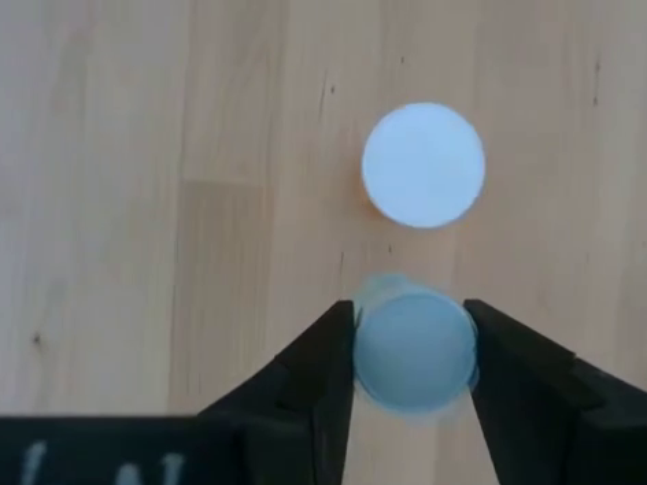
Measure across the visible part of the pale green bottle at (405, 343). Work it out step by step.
Real size ≈ 2.5 cm
Opposite edges: (355, 343), (476, 343)
Size in pixels = 476 − 355 = 121 px
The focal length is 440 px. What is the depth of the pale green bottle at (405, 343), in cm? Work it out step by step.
Depth = focal length × real size / size in pixels = 440 × 2.5 / 121 = 9.1 cm
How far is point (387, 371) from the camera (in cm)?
9.0
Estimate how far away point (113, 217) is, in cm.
21.5
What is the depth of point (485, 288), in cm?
23.1
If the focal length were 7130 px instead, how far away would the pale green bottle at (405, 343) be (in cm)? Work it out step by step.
Depth = focal length × real size / size in pixels = 7130 × 2.5 / 121 = 147.3 cm
